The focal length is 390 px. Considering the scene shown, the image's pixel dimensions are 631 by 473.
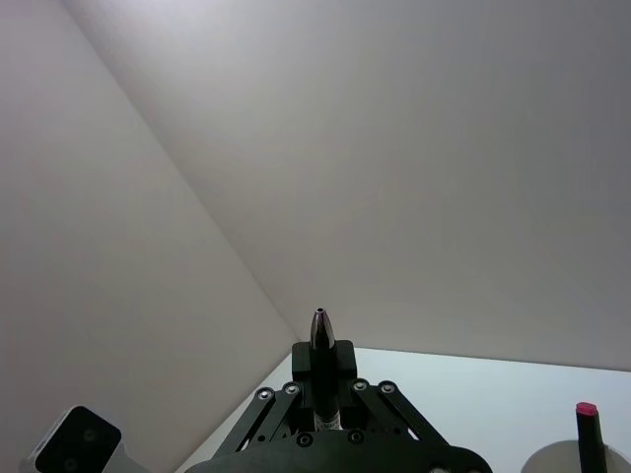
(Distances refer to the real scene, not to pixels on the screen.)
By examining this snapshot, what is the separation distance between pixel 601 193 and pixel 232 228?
75.3 cm

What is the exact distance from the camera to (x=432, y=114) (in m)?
0.44

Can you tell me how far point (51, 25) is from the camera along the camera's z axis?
0.87 meters

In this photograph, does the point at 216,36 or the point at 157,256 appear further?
the point at 157,256

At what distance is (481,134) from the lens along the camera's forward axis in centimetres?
41.9

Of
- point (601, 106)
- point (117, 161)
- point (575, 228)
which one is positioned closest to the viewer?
point (601, 106)

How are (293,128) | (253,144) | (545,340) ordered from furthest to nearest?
(253,144), (293,128), (545,340)

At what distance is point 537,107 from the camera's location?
368 mm

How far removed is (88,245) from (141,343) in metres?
0.25

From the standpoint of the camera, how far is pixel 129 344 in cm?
85.8

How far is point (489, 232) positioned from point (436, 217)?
0.235ft

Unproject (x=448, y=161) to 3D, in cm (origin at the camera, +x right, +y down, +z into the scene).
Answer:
(16.1, -9.1, 46.5)

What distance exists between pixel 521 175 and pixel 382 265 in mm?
295

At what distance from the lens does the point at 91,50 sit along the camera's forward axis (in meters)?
0.90

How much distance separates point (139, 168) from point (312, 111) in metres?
0.55

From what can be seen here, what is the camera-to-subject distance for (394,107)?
0.47 m

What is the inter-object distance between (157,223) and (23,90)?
1.266 feet

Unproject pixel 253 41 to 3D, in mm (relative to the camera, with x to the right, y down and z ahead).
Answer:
(-86, -279, 552)

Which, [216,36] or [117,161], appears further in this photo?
[117,161]

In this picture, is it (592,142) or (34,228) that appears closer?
(592,142)

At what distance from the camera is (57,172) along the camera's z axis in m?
0.83

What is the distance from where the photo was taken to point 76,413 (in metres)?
0.27

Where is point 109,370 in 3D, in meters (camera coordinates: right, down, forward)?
(-0.440, 0.288, 0.831)
